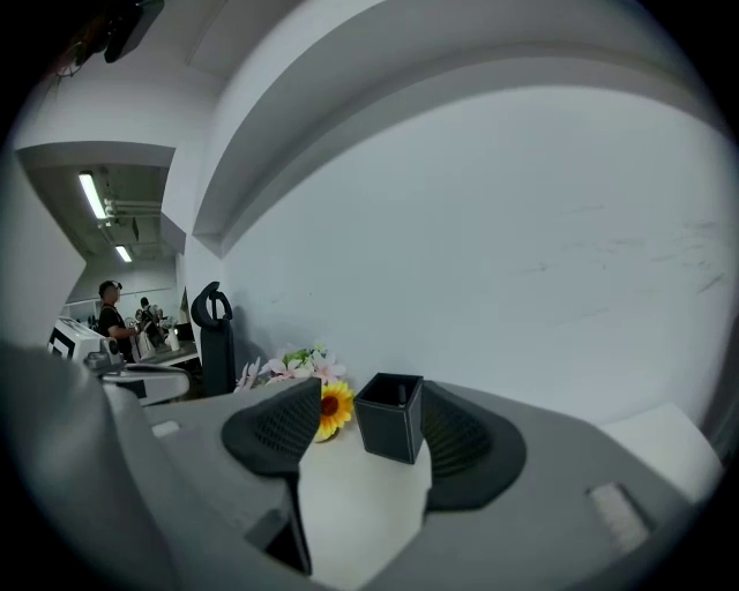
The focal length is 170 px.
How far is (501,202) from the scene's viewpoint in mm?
189

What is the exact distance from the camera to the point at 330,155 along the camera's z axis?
32.3cm

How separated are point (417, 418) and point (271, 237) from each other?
1.850ft

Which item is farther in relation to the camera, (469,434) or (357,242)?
(357,242)

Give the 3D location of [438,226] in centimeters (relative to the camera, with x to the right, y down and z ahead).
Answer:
(9.9, -10.0, 23.9)

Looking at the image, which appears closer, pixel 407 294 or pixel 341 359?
pixel 407 294

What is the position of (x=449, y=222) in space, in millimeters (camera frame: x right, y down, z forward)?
(113, -105, 230)

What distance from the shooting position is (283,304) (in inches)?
18.34

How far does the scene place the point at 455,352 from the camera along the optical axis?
246 millimetres

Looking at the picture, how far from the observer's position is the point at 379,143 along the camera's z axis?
265 mm

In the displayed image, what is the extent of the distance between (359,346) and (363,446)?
18.9cm

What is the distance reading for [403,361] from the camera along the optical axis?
29.3cm

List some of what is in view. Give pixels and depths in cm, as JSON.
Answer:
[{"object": "pen holder", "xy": [389, 420], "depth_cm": 20.8}]

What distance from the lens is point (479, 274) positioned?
218 mm

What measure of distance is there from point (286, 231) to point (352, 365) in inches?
14.76

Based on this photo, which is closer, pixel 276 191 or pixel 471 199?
pixel 471 199

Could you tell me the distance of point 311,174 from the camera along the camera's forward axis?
1.175 ft

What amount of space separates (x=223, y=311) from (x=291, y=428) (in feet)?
3.05
